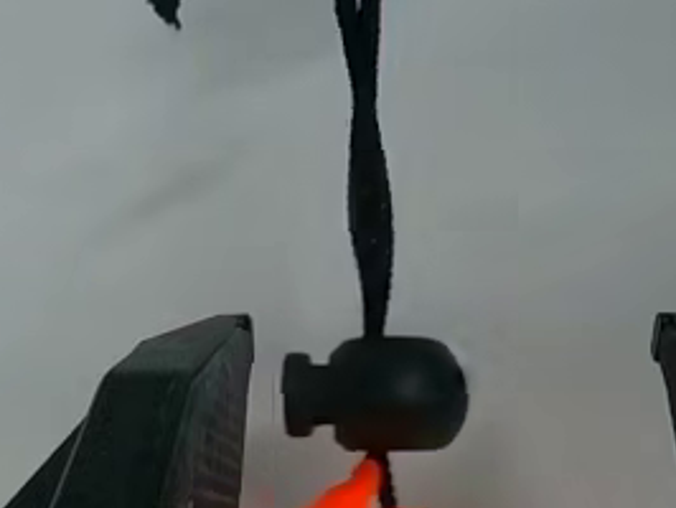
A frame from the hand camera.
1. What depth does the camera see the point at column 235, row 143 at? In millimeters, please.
187
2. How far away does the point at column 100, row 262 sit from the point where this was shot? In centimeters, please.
17.8
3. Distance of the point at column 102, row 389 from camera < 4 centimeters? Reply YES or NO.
NO
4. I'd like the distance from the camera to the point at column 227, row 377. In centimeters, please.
10.5
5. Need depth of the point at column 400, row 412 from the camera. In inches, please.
3.8
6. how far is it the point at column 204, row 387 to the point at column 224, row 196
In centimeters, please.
9.7
